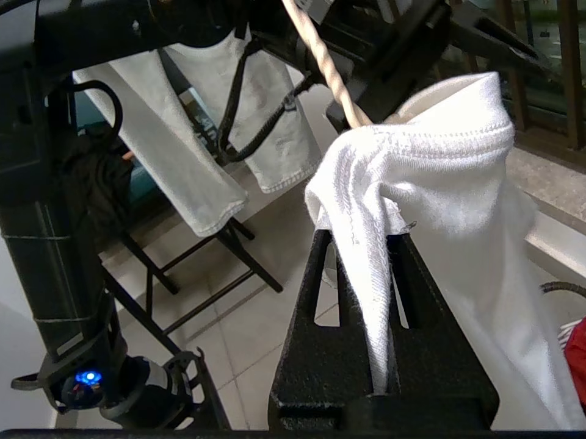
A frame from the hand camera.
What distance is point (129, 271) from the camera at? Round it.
Estimated at 164 cm.
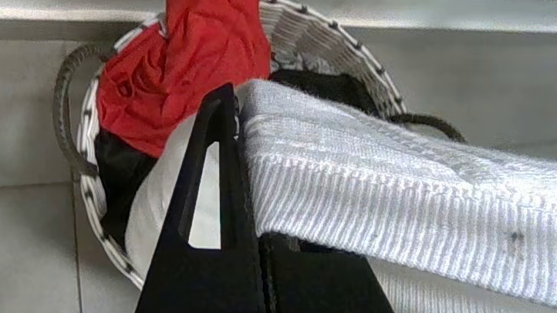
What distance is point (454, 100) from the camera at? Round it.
Estimated at 110 cm.
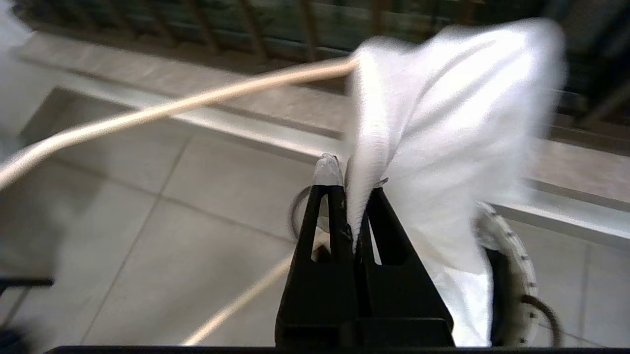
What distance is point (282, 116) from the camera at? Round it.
Estimated at 75 cm.
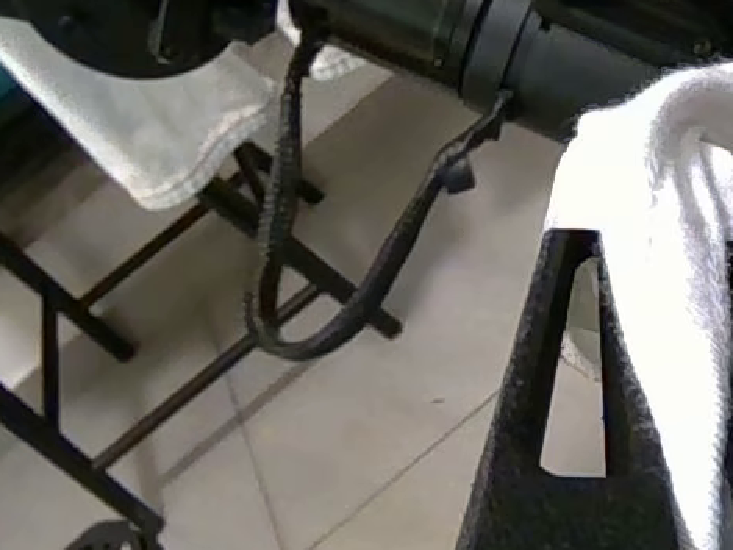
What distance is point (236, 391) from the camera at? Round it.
Estimated at 152 cm.
